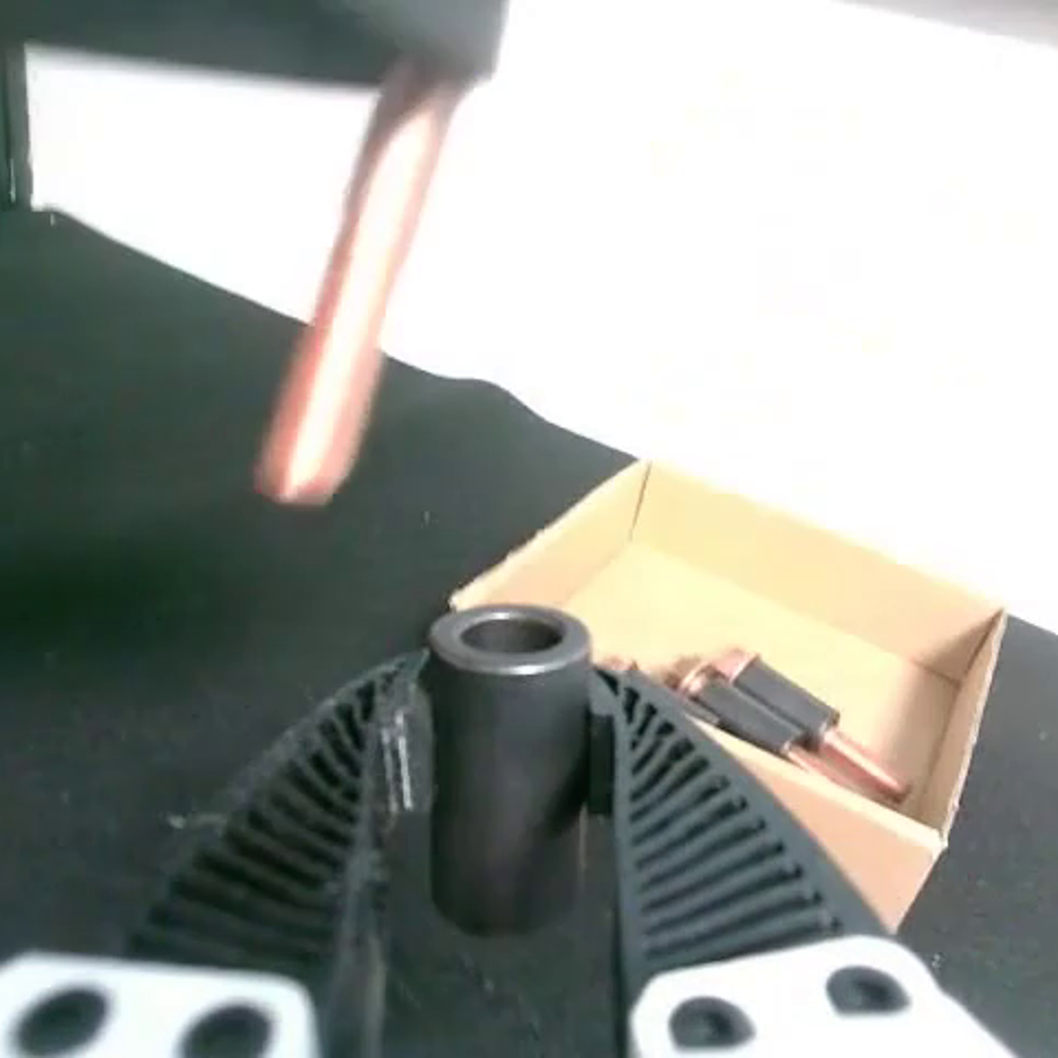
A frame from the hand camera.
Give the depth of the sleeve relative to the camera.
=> The sleeve is at a depth of 12.1 centimeters.
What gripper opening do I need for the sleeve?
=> The physical width of the sleeve comes out to 1.9 centimeters.
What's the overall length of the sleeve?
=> The span of the sleeve along its longest direction is 4.1 centimeters.
